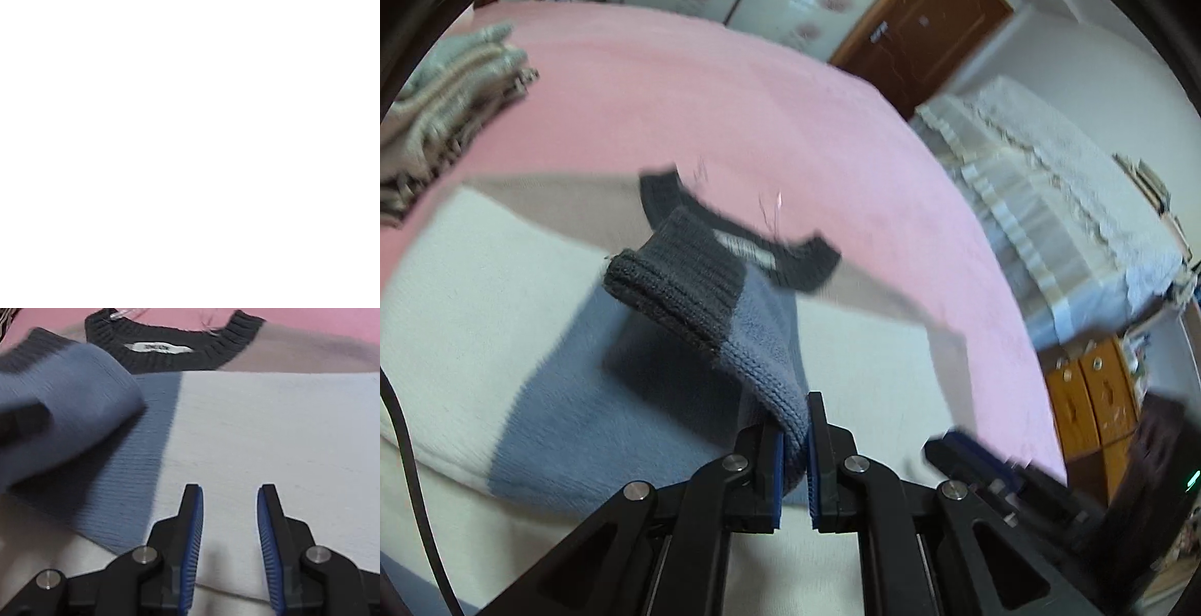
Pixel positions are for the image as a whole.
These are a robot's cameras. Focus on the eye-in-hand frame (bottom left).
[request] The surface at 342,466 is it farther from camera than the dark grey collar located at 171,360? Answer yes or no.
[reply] no
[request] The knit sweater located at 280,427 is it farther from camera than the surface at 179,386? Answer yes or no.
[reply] no
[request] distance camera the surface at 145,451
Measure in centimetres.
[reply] 20.3 cm
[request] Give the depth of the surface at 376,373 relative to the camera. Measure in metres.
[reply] 0.190 m
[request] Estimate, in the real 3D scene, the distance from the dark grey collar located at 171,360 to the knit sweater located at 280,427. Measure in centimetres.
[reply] 11.1 cm
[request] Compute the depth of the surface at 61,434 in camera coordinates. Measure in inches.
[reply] 6.4 in
